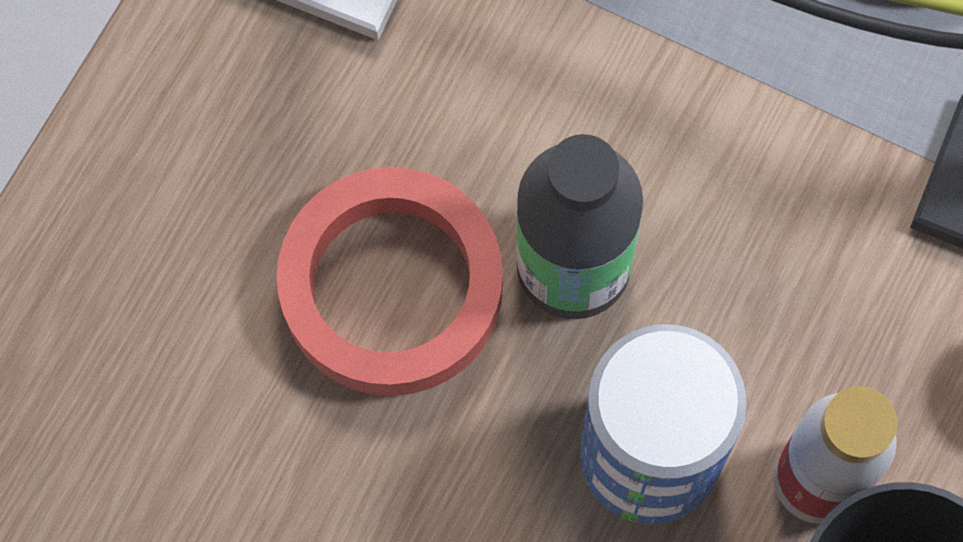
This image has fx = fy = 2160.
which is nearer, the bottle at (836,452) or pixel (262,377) the bottle at (836,452)
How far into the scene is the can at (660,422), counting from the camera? 89.8 cm
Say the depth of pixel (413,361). 100.8 cm
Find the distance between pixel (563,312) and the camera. 102.7 cm
